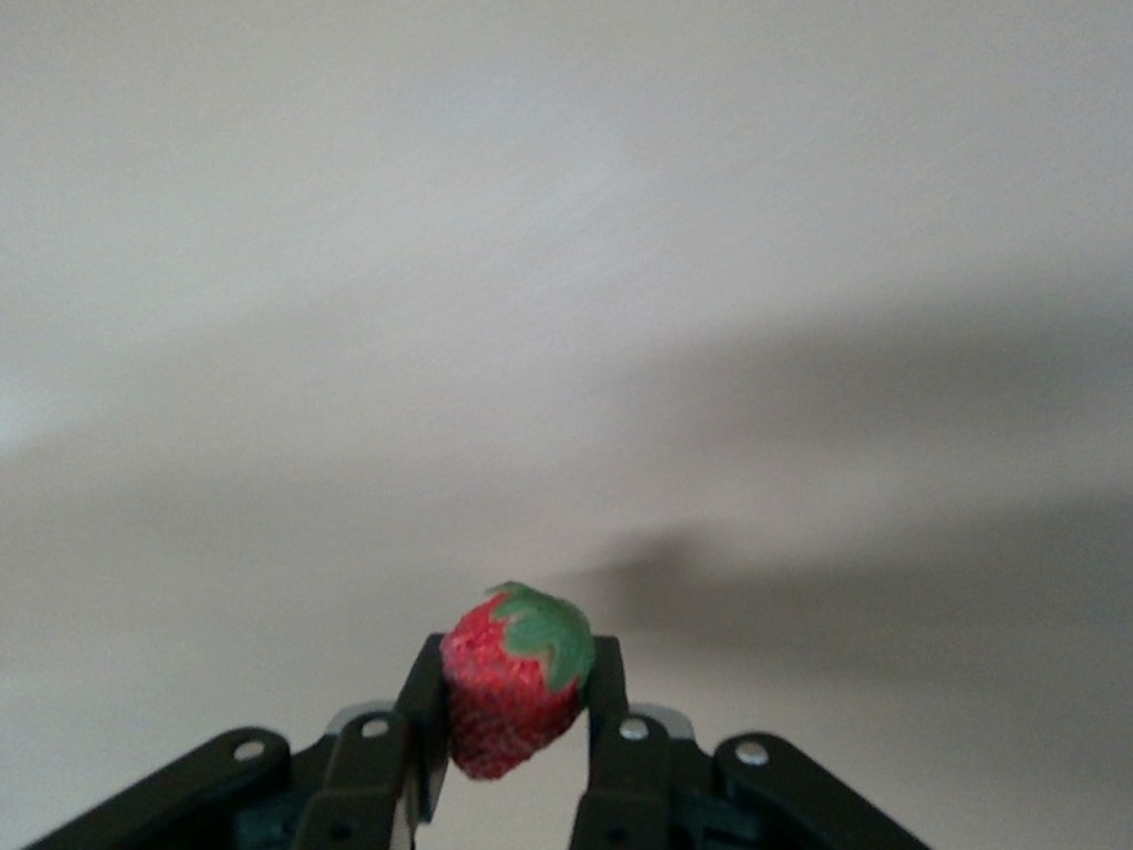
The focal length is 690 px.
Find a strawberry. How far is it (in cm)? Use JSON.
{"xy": [517, 656], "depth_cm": 13.4}
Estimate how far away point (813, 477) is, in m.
0.190
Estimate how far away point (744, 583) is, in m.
0.201
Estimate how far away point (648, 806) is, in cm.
9.2
